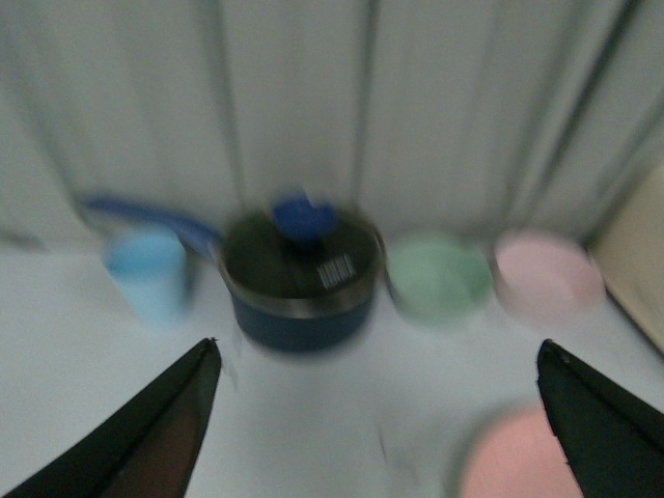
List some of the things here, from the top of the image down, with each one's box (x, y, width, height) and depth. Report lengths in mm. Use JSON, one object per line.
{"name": "gray curtain", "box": [0, 0, 664, 250], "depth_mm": 419}
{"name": "beige board", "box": [590, 163, 74, 189], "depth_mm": 460}
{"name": "light blue cup", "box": [104, 227, 84, 100], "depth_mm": 441}
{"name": "light pink bowl", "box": [495, 232, 110, 87], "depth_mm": 527}
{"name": "green bowl", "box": [387, 233, 106, 89], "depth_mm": 516}

